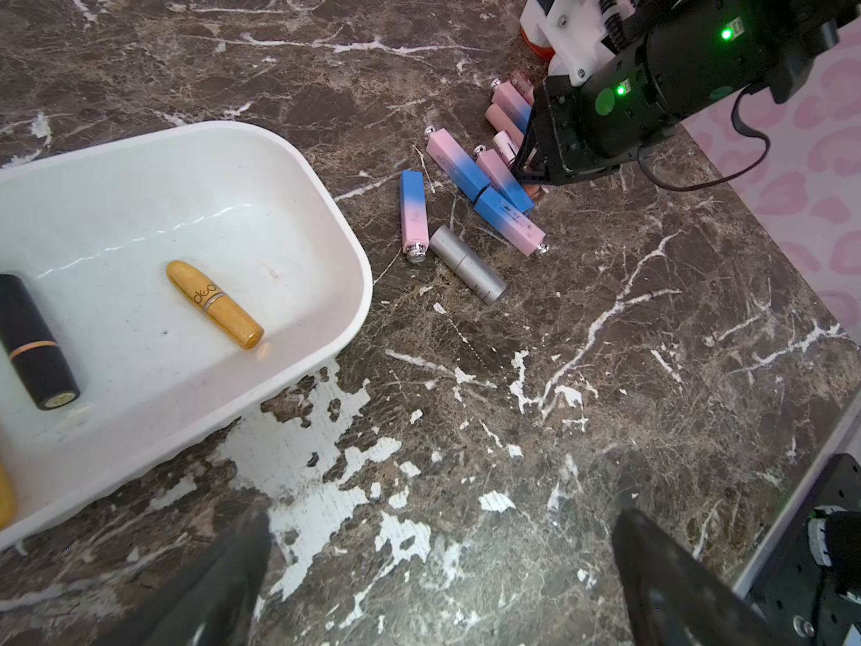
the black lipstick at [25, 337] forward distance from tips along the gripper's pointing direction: 4.4 inches
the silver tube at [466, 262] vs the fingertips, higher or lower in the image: higher
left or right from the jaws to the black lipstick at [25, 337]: left
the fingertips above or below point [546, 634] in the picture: above
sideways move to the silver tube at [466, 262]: 0.8 inches to the right
